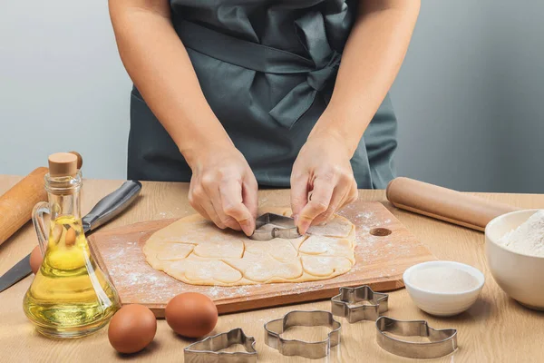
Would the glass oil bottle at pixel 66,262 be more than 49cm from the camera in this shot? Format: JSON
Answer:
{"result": true}
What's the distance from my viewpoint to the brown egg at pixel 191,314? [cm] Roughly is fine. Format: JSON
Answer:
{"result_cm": 115}
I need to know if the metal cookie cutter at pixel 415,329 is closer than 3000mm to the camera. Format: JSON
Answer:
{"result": true}
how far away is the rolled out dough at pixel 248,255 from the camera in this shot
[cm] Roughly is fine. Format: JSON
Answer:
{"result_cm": 135}
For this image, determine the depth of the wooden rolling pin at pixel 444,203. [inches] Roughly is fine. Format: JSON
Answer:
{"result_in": 58}
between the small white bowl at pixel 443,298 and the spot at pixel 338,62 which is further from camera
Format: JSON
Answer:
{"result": "spot at pixel 338,62"}
